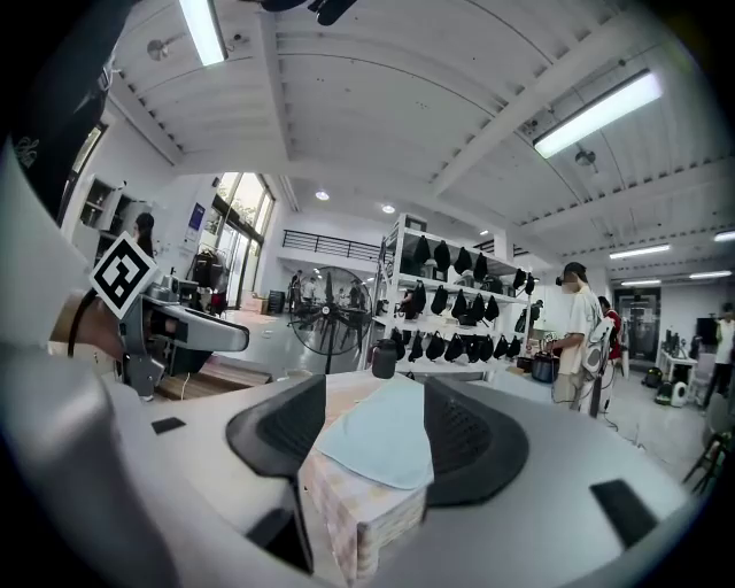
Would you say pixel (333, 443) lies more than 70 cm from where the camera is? no
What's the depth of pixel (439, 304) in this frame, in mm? Looks like 1471 mm.
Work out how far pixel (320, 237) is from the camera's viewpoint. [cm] It's about 681.3 cm away.
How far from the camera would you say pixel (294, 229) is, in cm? About 658.3 cm.
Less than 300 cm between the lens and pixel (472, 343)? yes
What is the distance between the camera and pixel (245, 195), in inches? Estimated at 158.7 in.
